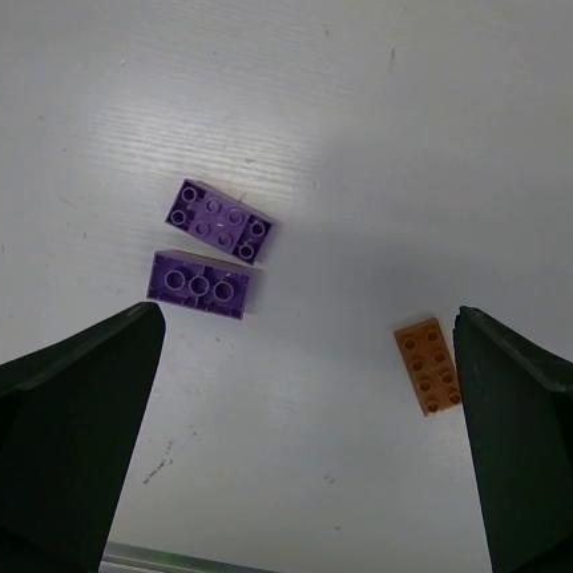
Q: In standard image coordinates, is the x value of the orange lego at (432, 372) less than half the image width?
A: No
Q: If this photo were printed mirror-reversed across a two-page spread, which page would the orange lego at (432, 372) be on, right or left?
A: Left
